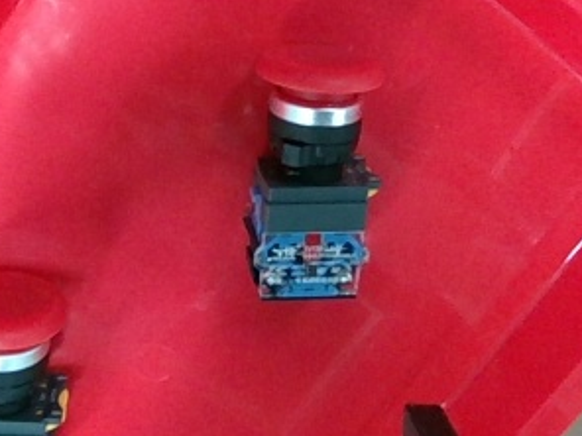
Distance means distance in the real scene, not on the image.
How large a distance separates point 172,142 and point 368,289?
0.091 m

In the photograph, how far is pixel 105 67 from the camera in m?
0.234

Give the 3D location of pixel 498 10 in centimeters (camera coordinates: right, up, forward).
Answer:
(6.9, 7.0, 25.5)

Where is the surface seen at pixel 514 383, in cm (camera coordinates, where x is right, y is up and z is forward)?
(8.2, -6.1, 29.7)

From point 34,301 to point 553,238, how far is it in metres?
0.186

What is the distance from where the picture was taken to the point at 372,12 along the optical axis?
246 mm

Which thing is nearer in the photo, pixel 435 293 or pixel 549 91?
pixel 549 91

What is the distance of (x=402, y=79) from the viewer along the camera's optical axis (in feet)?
0.843

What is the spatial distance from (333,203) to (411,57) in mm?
60

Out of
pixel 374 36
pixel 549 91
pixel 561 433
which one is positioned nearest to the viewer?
pixel 374 36

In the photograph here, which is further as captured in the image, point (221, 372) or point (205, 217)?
point (221, 372)

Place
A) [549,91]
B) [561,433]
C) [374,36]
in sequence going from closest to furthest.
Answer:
[374,36], [549,91], [561,433]

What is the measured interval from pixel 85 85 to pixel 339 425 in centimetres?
16.2

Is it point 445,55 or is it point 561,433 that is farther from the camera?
point 561,433

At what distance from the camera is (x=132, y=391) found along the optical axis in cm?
28.1

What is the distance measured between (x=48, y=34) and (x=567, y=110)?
7.06 inches

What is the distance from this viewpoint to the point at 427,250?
0.284 m

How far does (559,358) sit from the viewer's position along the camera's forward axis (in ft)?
0.948

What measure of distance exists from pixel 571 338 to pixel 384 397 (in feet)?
0.235

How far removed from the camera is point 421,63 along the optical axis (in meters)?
0.256

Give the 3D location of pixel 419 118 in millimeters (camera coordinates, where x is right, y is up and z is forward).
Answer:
(44, 34, 264)

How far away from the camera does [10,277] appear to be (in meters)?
0.249

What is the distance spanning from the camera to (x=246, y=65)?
0.801ft
